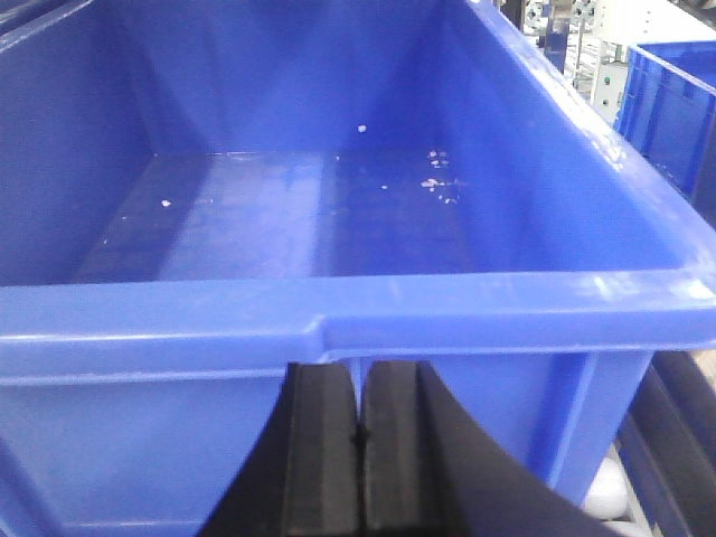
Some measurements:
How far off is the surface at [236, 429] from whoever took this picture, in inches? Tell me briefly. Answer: Somewhere near 7.0 inches.
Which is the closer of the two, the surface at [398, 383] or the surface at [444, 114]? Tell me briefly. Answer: The surface at [398, 383], I think.
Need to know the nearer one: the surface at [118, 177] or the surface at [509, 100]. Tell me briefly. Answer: It's the surface at [509, 100].
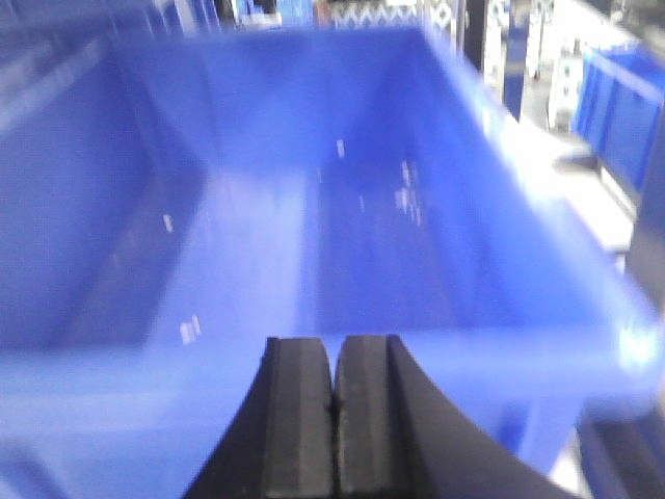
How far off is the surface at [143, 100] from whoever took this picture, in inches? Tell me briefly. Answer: Somewhere near 23.0 inches.
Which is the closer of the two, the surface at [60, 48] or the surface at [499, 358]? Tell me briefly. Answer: The surface at [499, 358], I think.
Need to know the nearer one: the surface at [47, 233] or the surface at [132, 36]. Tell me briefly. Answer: It's the surface at [47, 233].
